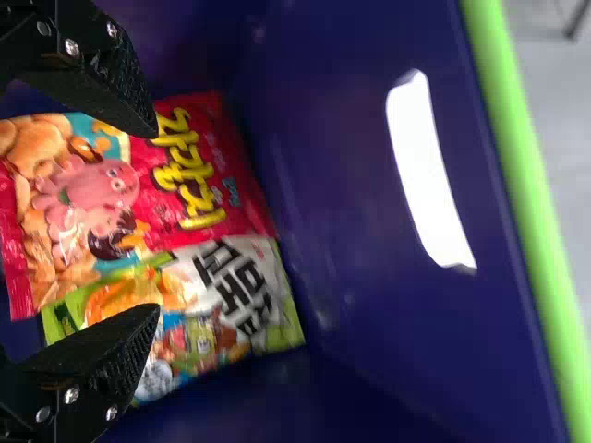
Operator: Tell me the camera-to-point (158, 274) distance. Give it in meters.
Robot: roughly 0.349 meters
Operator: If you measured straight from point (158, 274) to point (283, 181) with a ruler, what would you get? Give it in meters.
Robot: roughly 0.151 meters
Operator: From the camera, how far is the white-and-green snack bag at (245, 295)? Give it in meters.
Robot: roughly 0.381 meters
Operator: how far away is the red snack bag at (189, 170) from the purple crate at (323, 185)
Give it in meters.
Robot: roughly 0.139 meters
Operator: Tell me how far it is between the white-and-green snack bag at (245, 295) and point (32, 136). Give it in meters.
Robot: roughly 0.240 meters
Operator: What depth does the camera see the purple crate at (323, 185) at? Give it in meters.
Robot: roughly 0.306 meters
